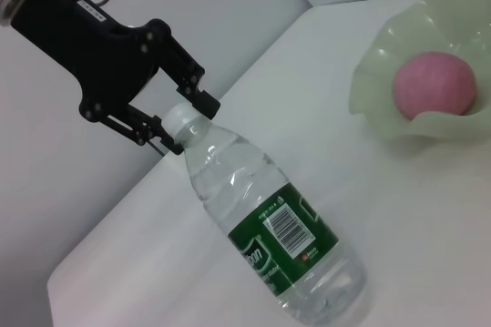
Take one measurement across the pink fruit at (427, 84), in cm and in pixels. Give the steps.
Actual span: about 6.4 cm
Edge pixels: (393, 88), (474, 80)
Apparent span = sqrt((474 - 393)^2 + (88 - 80)^2) = 81 px
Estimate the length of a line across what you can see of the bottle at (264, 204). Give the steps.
Actual span: about 5.6 cm
Edge pixels: (228, 236), (289, 183)
Apparent span = sqrt((289 - 228)^2 + (236 - 183)^2) = 81 px
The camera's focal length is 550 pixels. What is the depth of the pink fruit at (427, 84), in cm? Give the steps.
Depth = focal length * actual span / apparent span = 550 * 6.4 / 81 = 43.5 cm
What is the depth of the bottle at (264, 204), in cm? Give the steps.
Depth = focal length * actual span / apparent span = 550 * 5.6 / 81 = 38.0 cm
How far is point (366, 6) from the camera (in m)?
0.777
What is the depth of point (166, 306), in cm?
54.2
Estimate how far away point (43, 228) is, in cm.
81.9
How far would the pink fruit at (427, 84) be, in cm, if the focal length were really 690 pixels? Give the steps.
Depth = focal length * actual span / apparent span = 690 * 6.4 / 81 = 54.5 cm
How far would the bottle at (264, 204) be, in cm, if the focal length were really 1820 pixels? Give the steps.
Depth = focal length * actual span / apparent span = 1820 * 5.6 / 81 = 125.8 cm
